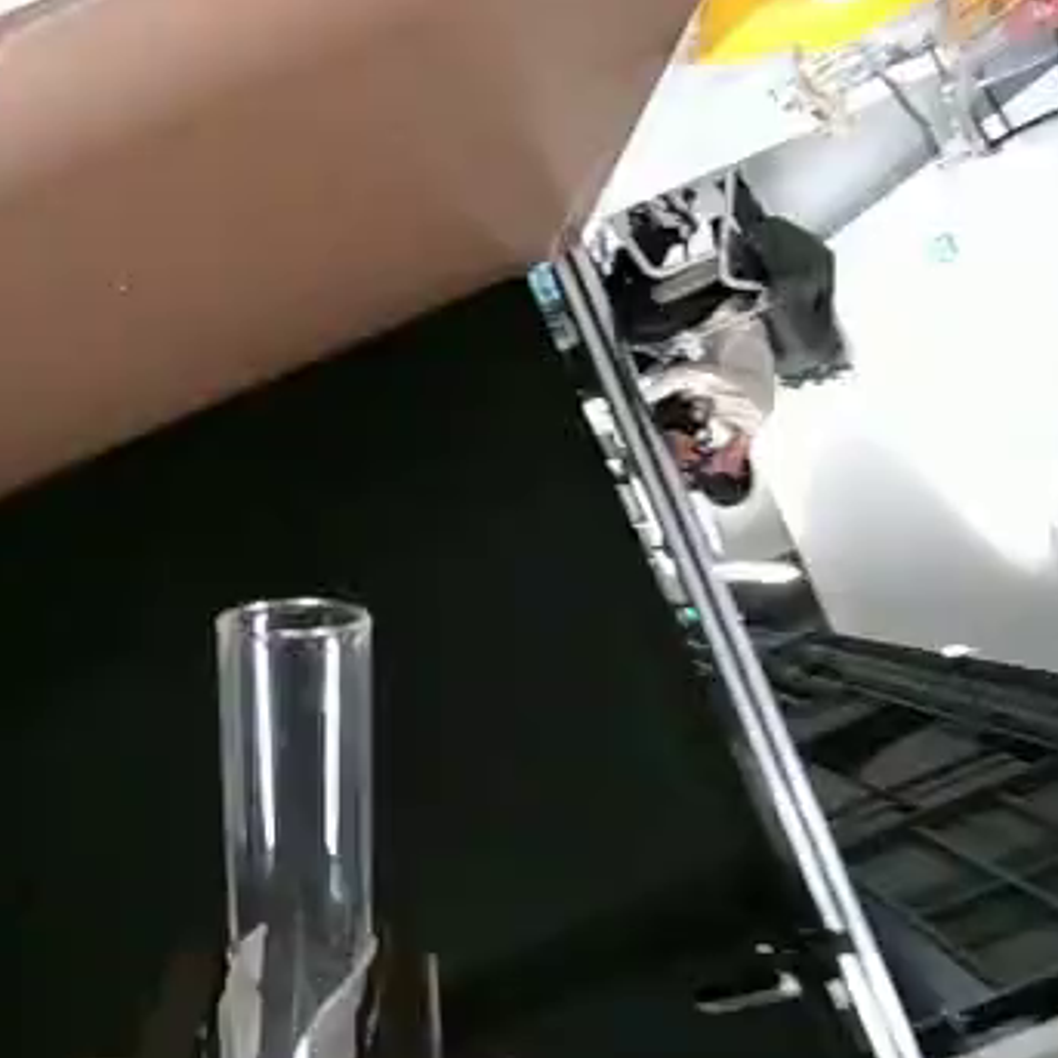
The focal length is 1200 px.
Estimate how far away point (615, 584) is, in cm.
139.5
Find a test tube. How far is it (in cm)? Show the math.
Pixel: (294, 661)
Endpoints: (233, 974), (365, 972)
Span in pixels = √((365 − 233)² + (974 − 972)²) = 132 px
Actual span ≈ 1.6 cm
Depth = focal length × actual span / span in pixels = 1200 × 1.6 / 132 = 14.5 cm
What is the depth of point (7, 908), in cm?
142.8
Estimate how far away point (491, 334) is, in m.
1.390
